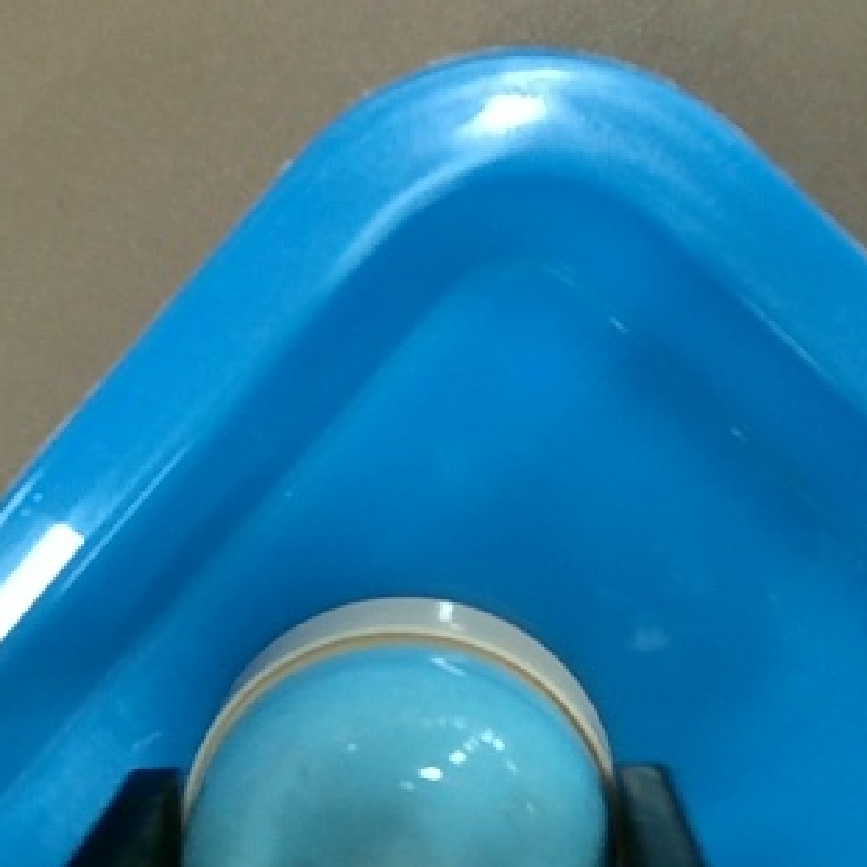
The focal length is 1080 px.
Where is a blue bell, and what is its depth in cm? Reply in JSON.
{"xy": [400, 862], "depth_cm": 12.1}
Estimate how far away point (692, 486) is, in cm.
16.1
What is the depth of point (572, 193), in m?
0.134
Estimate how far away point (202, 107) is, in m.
0.158
